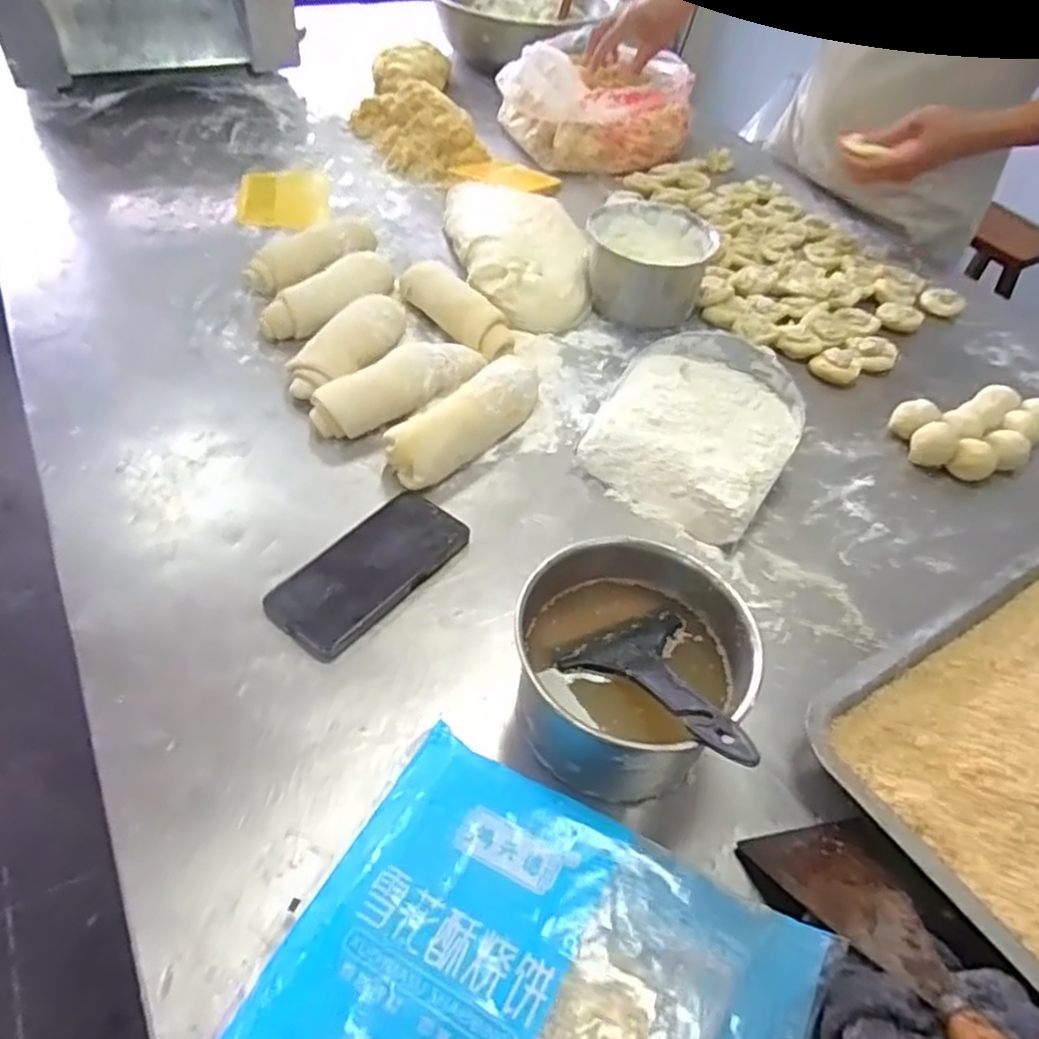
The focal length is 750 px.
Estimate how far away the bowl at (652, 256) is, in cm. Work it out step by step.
Endpoints: (588, 249), (719, 249)
Actual size ≈ 16.2 cm
Size in the image = 719 - 588 = 131 px
Depth = focal length * actual size / size in the image = 750 * 16.2 / 131 = 92.7 cm
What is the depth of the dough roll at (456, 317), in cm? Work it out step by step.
Endpoints: (407, 268), (510, 351)
Actual size ≈ 15.0 cm
Size in the image = sqrt((510 - 407)^2 + (351 - 268)^2) = 132 px
Depth = focal length * actual size / size in the image = 750 * 15.0 / 132 = 85.2 cm
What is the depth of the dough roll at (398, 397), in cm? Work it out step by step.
Endpoints: (315, 428), (470, 349)
Actual size ≈ 17.4 cm
Size in the image = sqrt((470 - 315)^2 + (428 - 349)^2) = 174 px
Depth = focal length * actual size / size in the image = 750 * 17.4 / 174 = 75.0 cm
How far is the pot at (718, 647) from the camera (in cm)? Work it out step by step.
Endpoints: (638, 539), (638, 803)
Actual size ≈ 18.1 cm
Size in the image = 803 - 539 = 264 px
Depth = focal length * actual size / size in the image = 750 * 18.1 / 264 = 51.4 cm
